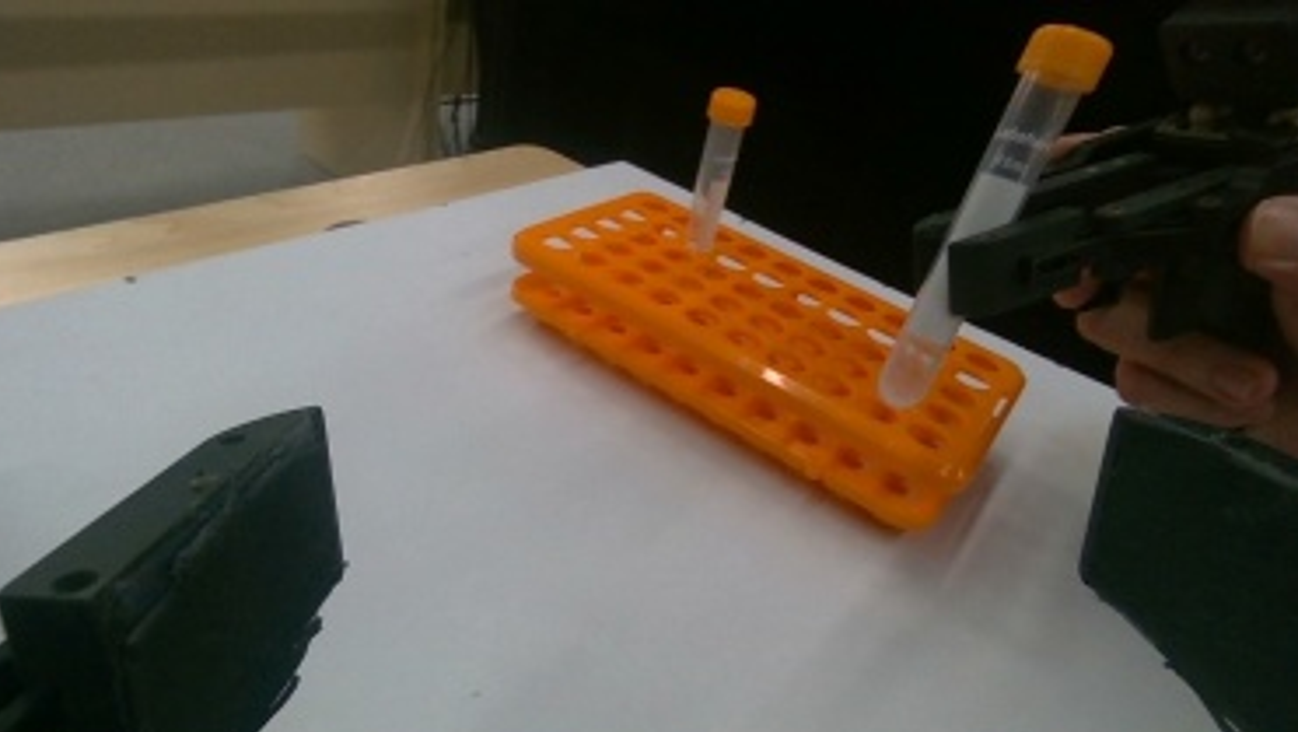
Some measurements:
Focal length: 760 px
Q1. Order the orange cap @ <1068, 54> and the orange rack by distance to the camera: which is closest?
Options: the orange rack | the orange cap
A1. the orange cap

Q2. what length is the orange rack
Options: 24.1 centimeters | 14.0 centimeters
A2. 24.1 centimeters

